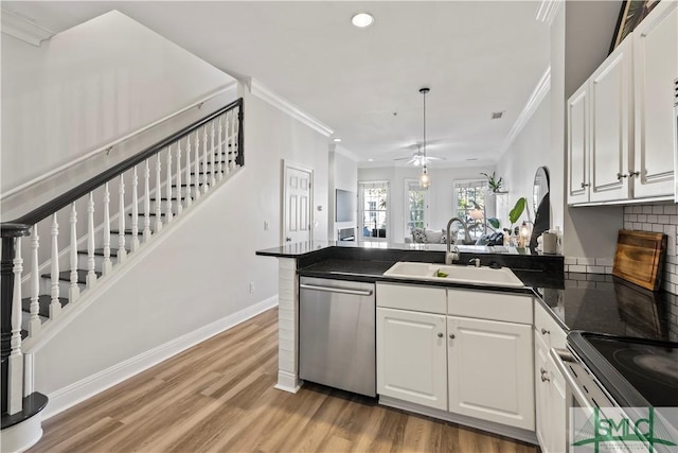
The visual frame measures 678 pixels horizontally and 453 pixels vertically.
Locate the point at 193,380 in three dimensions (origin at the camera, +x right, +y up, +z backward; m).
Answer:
(-1.16, -1.22, -2.47)

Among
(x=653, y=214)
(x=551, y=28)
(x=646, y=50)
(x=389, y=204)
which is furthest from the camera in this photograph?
(x=389, y=204)

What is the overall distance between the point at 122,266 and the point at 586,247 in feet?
11.1

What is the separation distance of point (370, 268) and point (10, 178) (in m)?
2.89

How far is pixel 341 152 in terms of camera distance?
7566 mm

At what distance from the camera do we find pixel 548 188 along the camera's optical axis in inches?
126

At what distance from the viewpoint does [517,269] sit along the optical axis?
2.21 meters

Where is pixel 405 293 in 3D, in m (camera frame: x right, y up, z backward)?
(0.42, -0.42, -1.96)

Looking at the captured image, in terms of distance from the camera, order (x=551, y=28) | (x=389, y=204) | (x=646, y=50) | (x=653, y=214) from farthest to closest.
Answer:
1. (x=389, y=204)
2. (x=551, y=28)
3. (x=653, y=214)
4. (x=646, y=50)

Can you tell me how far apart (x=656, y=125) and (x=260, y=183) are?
12.0 ft

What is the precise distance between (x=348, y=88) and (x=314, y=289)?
9.03 ft

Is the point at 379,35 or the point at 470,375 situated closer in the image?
the point at 470,375

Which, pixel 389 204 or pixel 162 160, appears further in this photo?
pixel 389 204

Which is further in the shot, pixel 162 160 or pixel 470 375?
pixel 162 160

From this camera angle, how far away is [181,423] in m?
1.95

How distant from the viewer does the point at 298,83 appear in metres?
3.79

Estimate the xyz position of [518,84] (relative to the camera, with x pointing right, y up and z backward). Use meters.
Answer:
(2.16, 1.71, -3.73)

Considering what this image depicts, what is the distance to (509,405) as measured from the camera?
1745 millimetres

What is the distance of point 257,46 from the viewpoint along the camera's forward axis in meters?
2.97

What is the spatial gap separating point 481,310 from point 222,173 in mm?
3053

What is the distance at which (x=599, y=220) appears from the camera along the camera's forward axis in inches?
79.6

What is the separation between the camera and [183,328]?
3.04 metres

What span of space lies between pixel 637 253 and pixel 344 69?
116 inches
